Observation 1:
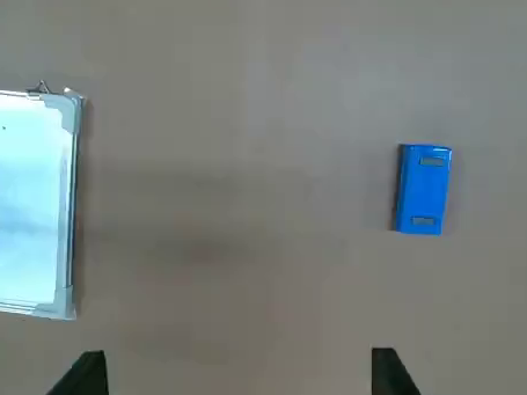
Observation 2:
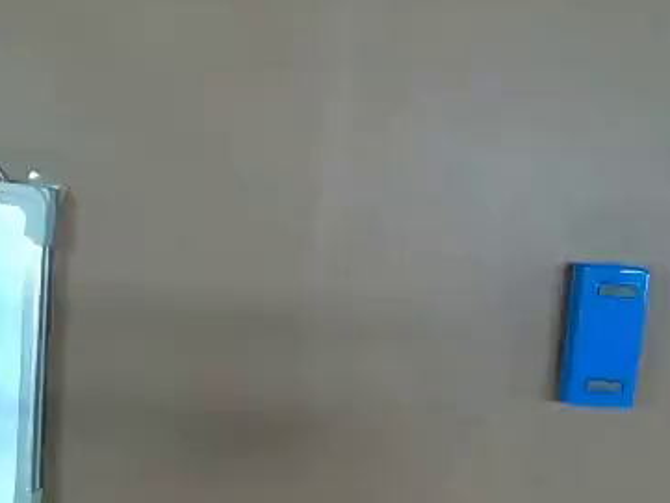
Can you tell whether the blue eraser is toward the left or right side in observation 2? Right
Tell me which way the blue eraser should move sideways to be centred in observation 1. Left
